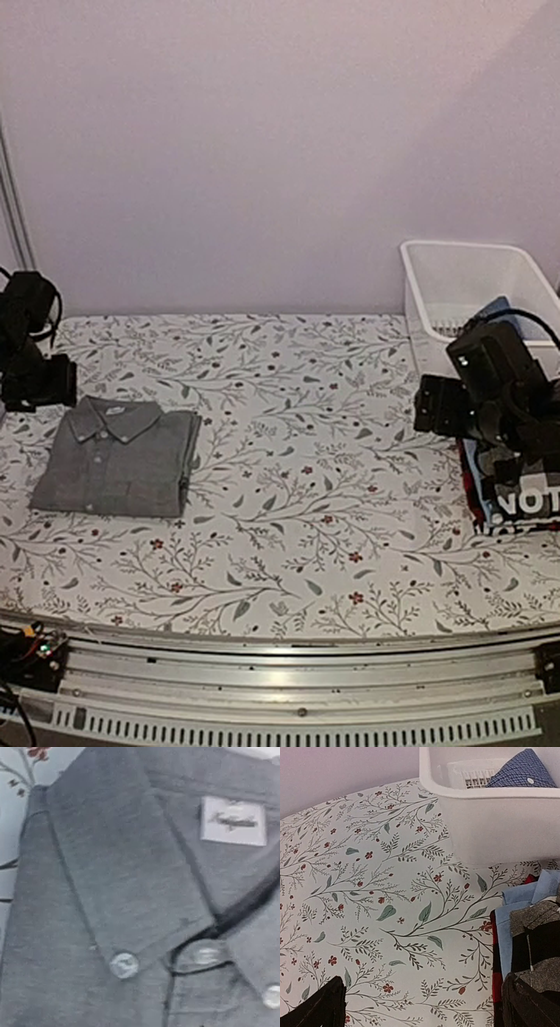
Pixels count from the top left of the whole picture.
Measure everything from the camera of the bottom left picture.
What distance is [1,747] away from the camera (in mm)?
183

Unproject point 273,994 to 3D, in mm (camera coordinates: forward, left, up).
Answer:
(185, -69, -55)

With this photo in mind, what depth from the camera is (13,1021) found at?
190 mm

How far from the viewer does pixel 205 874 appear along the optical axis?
7.09 inches

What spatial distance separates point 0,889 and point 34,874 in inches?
1.14

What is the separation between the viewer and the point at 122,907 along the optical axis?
17.7cm

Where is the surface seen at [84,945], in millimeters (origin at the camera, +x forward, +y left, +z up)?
(182, 26, -28)

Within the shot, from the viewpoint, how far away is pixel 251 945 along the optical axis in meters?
0.178

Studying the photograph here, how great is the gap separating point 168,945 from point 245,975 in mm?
41

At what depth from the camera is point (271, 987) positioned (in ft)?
0.607

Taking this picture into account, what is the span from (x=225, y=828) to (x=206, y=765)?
0.033m

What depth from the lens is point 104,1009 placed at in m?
0.186

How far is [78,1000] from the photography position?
186 millimetres

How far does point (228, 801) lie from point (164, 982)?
0.303 ft
